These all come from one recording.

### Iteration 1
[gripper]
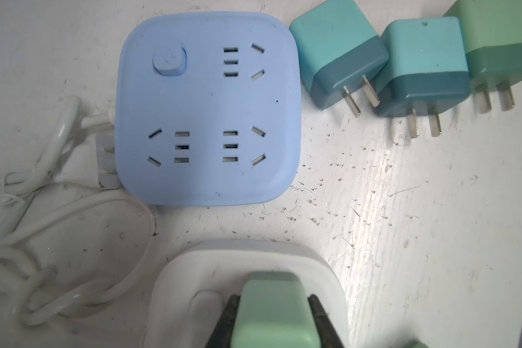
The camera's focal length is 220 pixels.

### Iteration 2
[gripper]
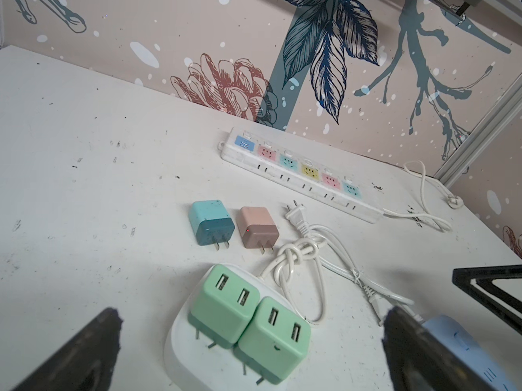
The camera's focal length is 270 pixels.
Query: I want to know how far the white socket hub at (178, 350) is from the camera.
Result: Approximately 0.193 m.
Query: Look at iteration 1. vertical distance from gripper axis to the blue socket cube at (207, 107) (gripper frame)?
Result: Up 0.068 m.
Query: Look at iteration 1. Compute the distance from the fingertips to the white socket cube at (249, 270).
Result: Approximately 0.019 m.
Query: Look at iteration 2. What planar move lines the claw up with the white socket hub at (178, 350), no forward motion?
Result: Left 0.051 m, down 0.109 m.
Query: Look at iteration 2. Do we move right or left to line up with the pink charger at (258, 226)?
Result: Right.
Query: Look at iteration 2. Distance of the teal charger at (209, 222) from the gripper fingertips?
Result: Approximately 0.212 m.
